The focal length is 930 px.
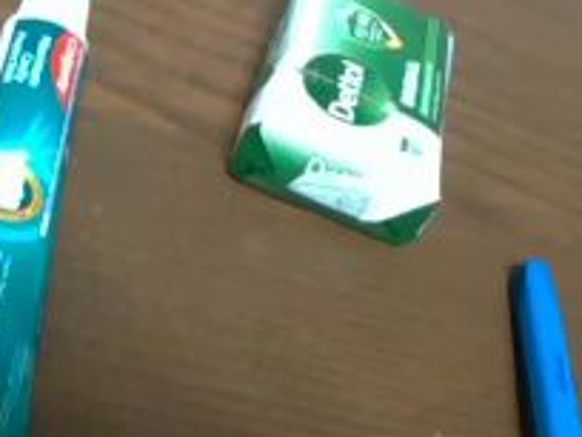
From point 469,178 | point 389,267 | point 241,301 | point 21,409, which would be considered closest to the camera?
point 21,409

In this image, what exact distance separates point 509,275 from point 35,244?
14.3 cm

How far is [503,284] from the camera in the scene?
28.3cm

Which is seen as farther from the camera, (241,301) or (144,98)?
(144,98)

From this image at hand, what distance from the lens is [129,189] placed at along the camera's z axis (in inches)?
10.09

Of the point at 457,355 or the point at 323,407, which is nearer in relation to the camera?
the point at 323,407

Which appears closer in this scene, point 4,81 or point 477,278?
point 4,81

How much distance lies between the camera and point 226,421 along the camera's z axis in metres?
0.22

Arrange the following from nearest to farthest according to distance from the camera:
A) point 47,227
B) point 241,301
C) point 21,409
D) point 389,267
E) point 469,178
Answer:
point 21,409 < point 47,227 < point 241,301 < point 389,267 < point 469,178

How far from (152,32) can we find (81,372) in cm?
12.4

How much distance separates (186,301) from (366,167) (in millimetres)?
61

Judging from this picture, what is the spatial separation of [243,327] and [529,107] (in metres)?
0.17

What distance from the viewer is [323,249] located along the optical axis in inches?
10.47

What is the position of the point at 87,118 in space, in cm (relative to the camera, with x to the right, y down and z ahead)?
(-5.4, -2.7, 26.7)

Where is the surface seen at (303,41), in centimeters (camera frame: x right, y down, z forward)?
(0.5, -5.1, 27.7)

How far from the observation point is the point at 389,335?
0.26 meters

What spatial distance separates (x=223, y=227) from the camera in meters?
0.26

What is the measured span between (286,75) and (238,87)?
0.118 ft

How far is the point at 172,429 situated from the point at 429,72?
140 mm

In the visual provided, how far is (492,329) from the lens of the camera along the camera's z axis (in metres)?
0.27

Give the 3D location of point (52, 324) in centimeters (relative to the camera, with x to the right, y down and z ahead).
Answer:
(-5.4, 2.5, 22.3)

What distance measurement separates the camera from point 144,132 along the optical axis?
0.891 feet

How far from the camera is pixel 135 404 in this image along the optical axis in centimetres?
21.6
